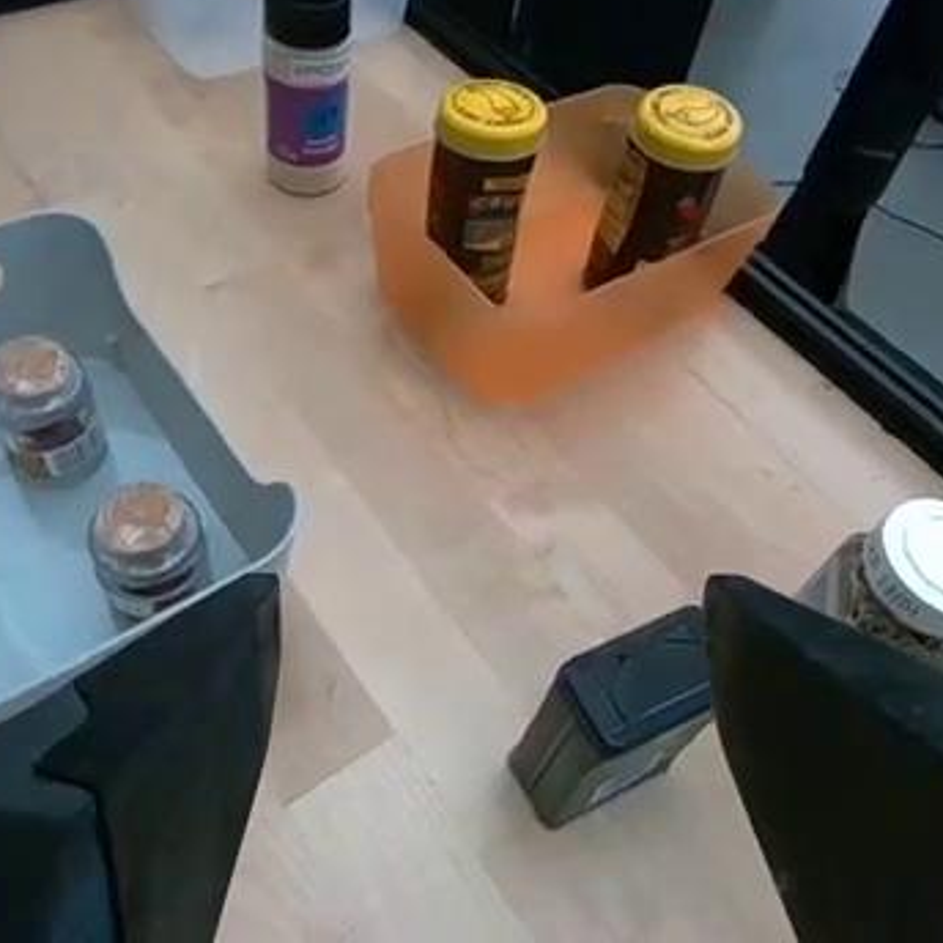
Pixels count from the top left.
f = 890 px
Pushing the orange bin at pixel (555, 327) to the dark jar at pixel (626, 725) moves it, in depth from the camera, closer
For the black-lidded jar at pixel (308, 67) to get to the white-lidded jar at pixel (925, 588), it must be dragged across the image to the right.
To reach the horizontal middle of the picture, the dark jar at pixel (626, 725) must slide left.
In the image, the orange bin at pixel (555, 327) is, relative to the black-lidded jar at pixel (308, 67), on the right.
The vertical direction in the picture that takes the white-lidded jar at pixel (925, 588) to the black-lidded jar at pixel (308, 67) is up.
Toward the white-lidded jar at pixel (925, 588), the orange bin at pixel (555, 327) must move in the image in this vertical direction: down.
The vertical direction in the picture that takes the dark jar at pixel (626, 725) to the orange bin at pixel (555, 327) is up.
